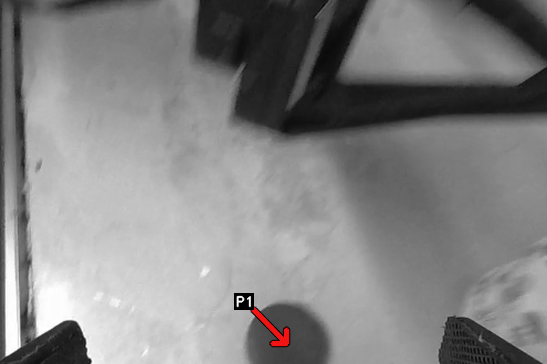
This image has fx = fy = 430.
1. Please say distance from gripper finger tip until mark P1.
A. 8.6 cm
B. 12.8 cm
B
